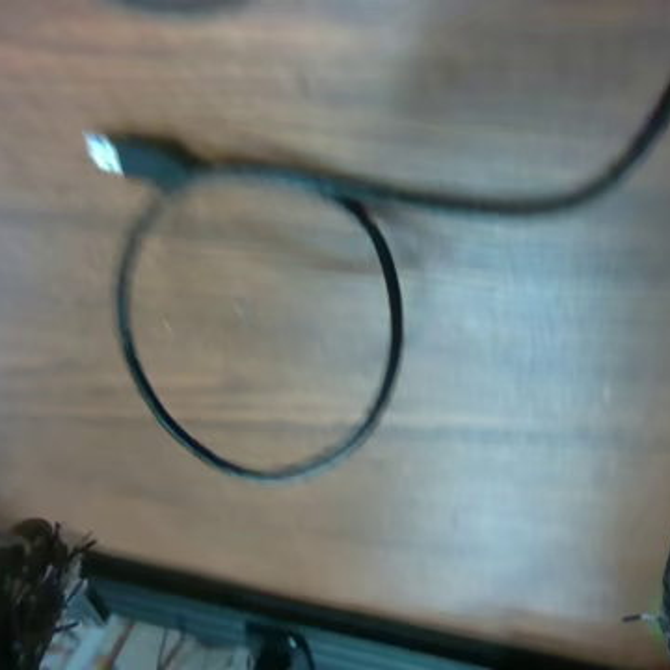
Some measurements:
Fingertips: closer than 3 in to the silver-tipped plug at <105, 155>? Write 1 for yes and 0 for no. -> 0
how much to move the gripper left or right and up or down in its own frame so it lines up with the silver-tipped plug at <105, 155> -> 4.0 in to the left, 1.5 in up
